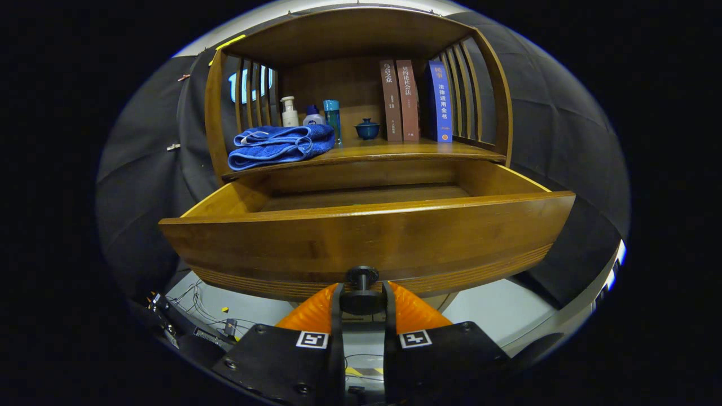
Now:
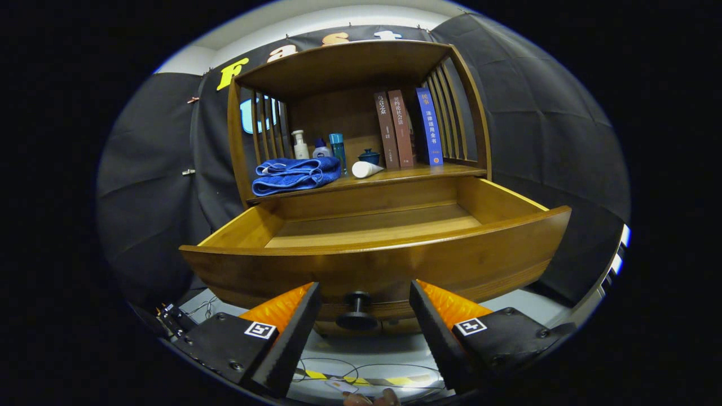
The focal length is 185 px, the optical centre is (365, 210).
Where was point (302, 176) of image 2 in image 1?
[287, 146]
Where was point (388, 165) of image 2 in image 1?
[390, 137]
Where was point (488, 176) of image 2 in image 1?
[507, 161]
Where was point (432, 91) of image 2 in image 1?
[446, 68]
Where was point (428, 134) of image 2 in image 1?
[438, 109]
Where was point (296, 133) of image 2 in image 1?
[286, 99]
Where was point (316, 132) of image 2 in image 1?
[309, 100]
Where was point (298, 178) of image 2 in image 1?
[282, 148]
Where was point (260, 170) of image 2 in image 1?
[239, 140]
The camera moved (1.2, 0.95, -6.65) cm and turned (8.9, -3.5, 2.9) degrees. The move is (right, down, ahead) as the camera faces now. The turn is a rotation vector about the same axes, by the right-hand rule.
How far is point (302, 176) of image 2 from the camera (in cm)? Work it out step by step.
Match in image 1: (287, 146)
Lens distortion: too large to triangulate
Depth by eye: about 35.2 cm
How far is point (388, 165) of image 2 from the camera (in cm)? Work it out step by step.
Match in image 1: (390, 137)
Lens distortion: too large to triangulate
Depth by eye: about 51.7 cm
